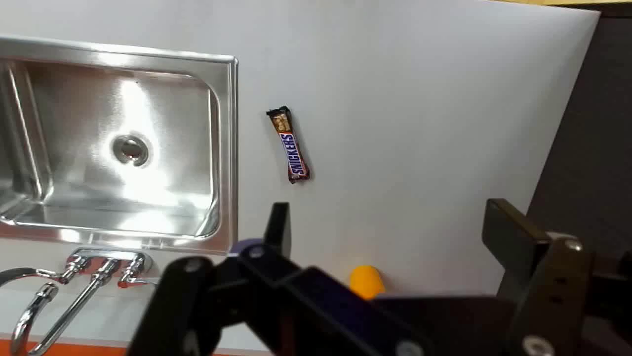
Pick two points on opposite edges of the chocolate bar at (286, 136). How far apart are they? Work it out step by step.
Real size ≈ 12.5 cm
Opposite edges: (277, 109), (301, 181)
Size in the image = √((301 − 277)² + (181 − 109)²) = 76 px
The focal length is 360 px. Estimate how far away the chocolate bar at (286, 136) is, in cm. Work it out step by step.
Distance = focal length × real size ÷ size in the image = 360 × 12.5 ÷ 76 = 59.2 cm
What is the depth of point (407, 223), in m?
0.666
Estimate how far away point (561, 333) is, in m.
0.072
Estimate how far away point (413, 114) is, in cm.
57.9
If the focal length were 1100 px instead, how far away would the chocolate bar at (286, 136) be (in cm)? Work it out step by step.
Distance = focal length × real size ÷ size in the image = 1100 × 12.5 ÷ 76 = 180.9 cm
